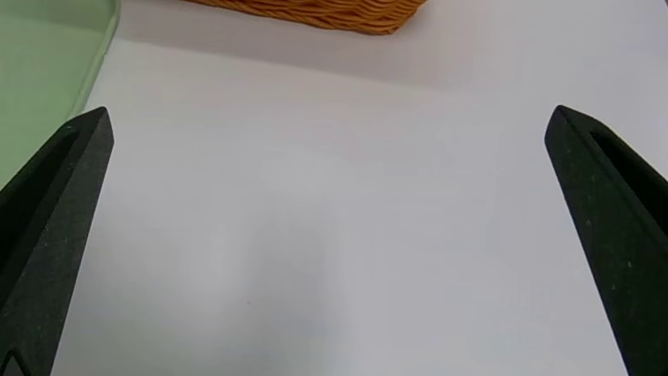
**How far apart, point to point, are the point at (288,374) and the point at (38,372)? Answer in mm. Number only.**
171

**What's the depth of the point at (166,151) in this frame? Answer in mm. Number only.**
295

**I'm trying to figure out if the point at (288,374) or the point at (500,24) is closer to the camera. Which?**
point at (288,374)

**Does the point at (38,372) or the point at (663,172) sit farther from the camera?**
point at (663,172)

**In this picture, how far from the camera is the point at (635,291)? Answer in mm. Number only.**
99

